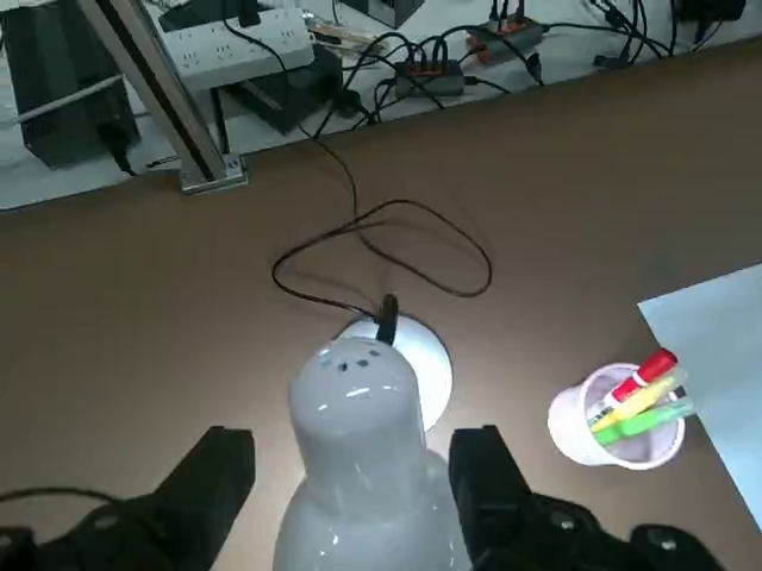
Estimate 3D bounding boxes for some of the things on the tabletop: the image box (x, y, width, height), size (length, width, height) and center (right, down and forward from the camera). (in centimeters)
- white cup: [548, 363, 137, 107], [8.9, 8.2, 9.6], [21.2, 13.4, 43.6] cm

